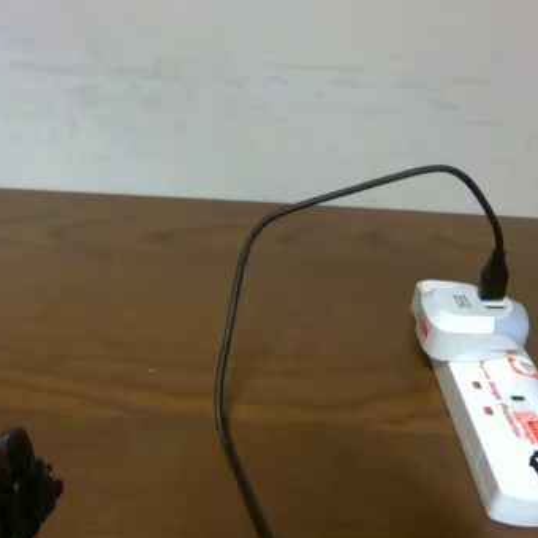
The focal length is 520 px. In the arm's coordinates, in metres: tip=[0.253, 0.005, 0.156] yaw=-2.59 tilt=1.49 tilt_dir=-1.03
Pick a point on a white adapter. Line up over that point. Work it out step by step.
White adapter: pixel (507, 413)
Where the gripper would land: below the image
Gap right in the image ~ 0.135 m
Gap up in the image ~ 0.159 m
Image right, in the arm's axes = (cos(yaw), sin(yaw)) = (cos(-2.59), sin(-2.59)) = (-0.852, -0.524)
Image up, in the arm's axes = (-sin(yaw), cos(yaw)) = (0.524, -0.852)
Move = gap right * image right + gap up * image up = 0.135 * (-0.852, -0.524) + 0.159 * (0.524, -0.852) = (-0.032, -0.206) m
Target = tip + move = (0.253, 0.005) + (-0.032, -0.206) = (0.221, -0.201) m
Distance to move = sqrt((-0.032)**2 + (-0.206)**2) = 0.208 m
Lined up before moving (within 0.02 m)? 0.208 >= 0.02, so no
